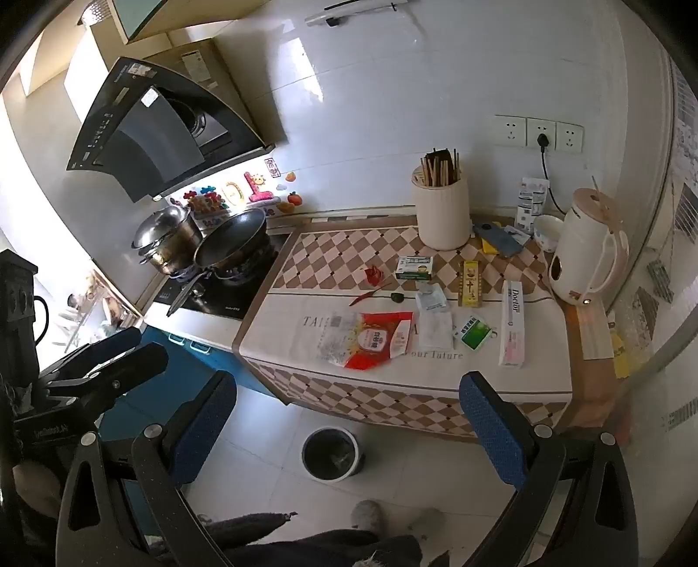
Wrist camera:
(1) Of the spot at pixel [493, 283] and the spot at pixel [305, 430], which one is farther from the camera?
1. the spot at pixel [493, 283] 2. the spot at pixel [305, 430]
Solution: 2. the spot at pixel [305, 430]
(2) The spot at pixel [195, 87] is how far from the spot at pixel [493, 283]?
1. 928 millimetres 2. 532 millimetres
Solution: 1. 928 millimetres
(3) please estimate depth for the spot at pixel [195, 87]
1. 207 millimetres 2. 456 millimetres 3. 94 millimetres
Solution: 2. 456 millimetres
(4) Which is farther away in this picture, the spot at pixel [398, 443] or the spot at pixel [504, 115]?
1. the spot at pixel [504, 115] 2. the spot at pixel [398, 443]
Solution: 2. the spot at pixel [398, 443]
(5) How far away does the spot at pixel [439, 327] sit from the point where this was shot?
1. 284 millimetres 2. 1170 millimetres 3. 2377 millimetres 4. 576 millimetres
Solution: 4. 576 millimetres
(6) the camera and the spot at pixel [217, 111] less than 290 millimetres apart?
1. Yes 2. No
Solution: 2. No
